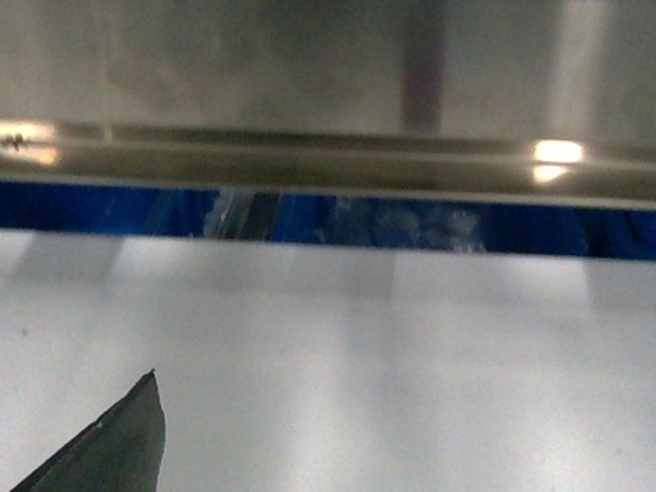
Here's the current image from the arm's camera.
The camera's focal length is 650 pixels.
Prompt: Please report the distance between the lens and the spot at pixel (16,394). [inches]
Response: 12.6

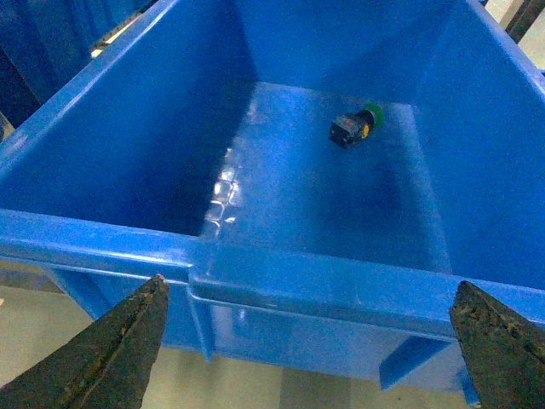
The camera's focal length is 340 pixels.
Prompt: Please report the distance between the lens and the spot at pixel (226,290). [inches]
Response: 5.2

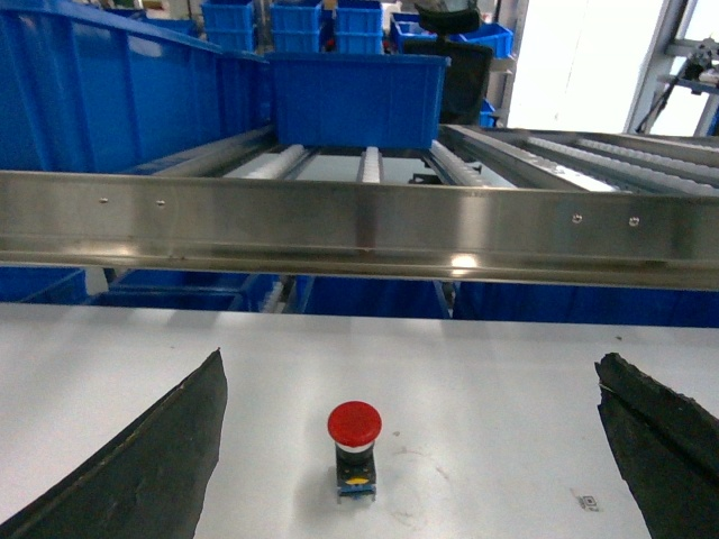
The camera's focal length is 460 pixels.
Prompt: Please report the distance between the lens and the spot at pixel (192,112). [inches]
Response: 27.4

